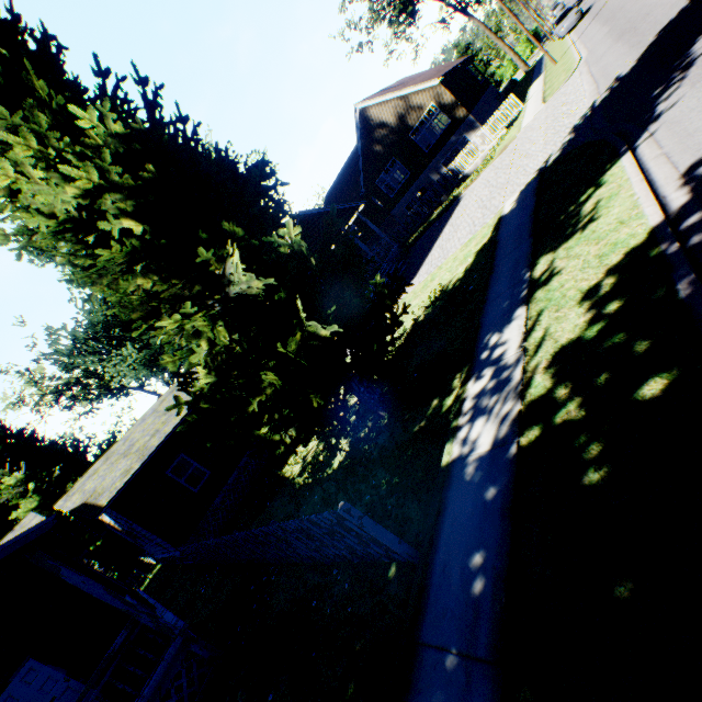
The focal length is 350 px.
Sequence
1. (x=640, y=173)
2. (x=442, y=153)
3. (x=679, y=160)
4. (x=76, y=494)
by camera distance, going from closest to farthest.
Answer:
(x=679, y=160), (x=640, y=173), (x=76, y=494), (x=442, y=153)

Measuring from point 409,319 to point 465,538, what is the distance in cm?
936

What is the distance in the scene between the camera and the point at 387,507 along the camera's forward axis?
236 inches

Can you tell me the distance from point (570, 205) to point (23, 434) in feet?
187

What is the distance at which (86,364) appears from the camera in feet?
88.9

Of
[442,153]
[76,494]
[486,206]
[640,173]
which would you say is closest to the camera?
[640,173]

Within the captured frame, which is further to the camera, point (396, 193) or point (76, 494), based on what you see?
point (396, 193)

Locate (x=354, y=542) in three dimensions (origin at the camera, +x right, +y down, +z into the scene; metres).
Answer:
(0.05, 2.72, 4.99)

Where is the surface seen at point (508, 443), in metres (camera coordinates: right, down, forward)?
(2.00, 1.18, 4.46)

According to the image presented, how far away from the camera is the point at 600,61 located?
1402cm

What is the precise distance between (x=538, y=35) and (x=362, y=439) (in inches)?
3339

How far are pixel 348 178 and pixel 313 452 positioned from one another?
38.7 meters

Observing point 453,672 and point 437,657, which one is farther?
point 437,657

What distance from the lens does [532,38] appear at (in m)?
23.4

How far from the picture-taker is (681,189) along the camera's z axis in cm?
506

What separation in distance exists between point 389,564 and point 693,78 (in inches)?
416

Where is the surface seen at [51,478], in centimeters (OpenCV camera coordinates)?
(-2751, 1172, 3219)

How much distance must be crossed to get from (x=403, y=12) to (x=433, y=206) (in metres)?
26.9

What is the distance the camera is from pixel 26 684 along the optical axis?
9086 millimetres

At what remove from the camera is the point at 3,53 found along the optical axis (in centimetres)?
624

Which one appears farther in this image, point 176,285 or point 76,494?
point 76,494

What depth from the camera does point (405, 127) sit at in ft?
95.6

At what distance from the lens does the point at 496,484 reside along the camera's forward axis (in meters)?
4.19
